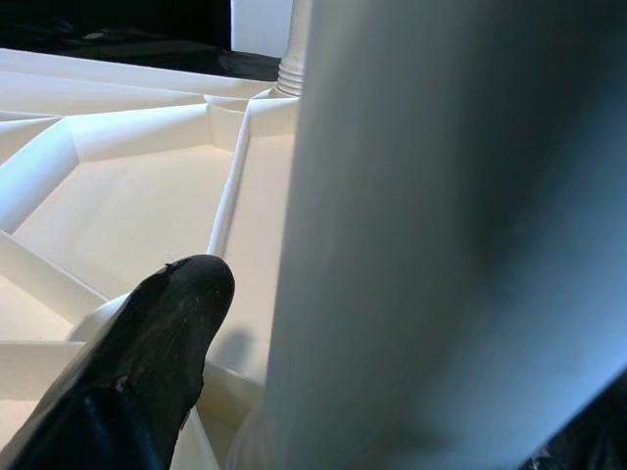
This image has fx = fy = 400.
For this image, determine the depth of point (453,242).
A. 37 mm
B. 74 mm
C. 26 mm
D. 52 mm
D.

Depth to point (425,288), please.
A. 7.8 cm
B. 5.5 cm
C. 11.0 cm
B.

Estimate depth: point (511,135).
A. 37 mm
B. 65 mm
B.

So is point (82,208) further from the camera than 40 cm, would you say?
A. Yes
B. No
B.

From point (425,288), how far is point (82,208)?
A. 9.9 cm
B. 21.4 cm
B.

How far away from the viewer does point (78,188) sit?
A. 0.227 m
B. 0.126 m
A.

